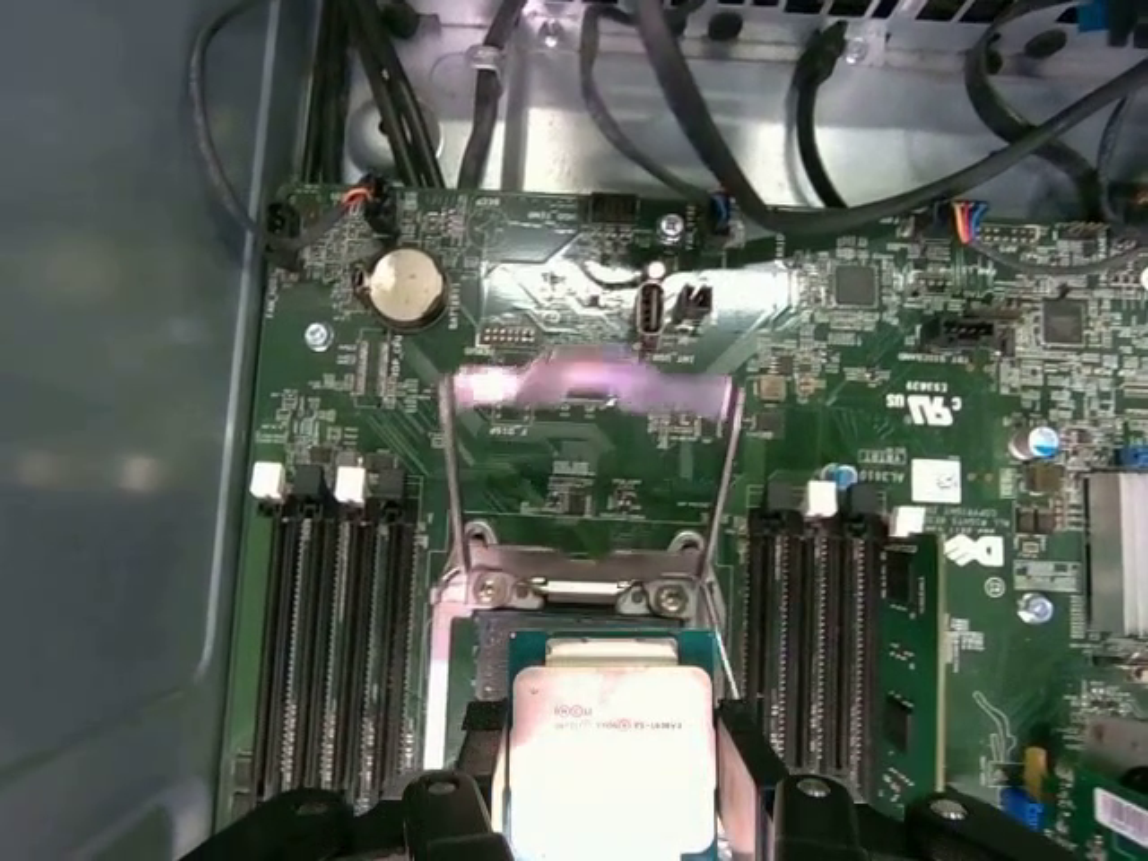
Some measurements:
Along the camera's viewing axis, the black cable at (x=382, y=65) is 20.8 cm out.
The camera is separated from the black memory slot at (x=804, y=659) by 18.2 cm.
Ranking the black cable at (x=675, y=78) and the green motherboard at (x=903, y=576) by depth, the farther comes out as the green motherboard.
